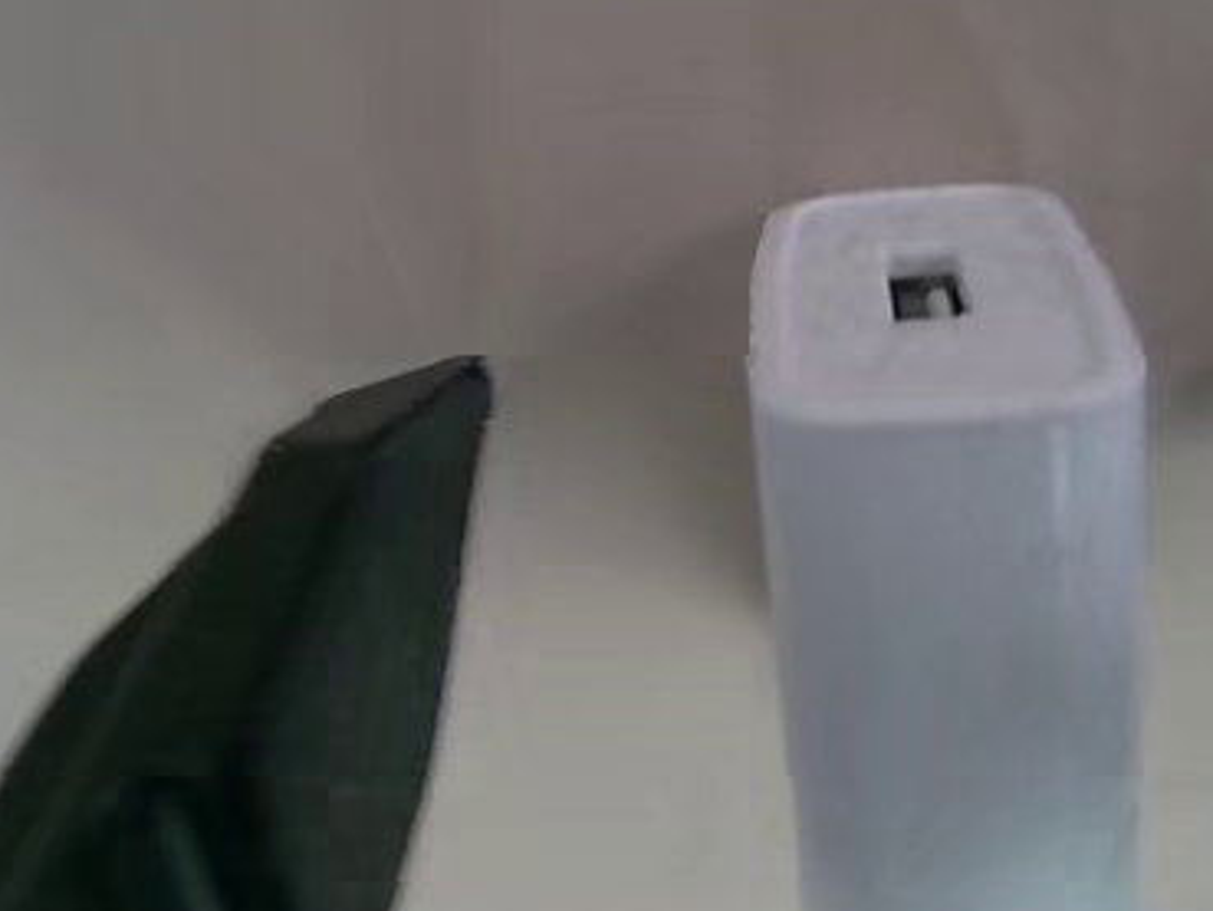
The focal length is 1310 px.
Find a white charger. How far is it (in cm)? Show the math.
Pixel: (941, 343)
Edge pixels: (774, 598), (1139, 598)
Size in pixels = 1139 - 774 = 365 px
Physical size ≈ 2.4 cm
Distance = focal length · physical size / size in pixels = 1310 · 2.4 / 365 = 8.6 cm
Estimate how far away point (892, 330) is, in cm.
8.9
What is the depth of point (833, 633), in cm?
8.6
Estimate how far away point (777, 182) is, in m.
0.104
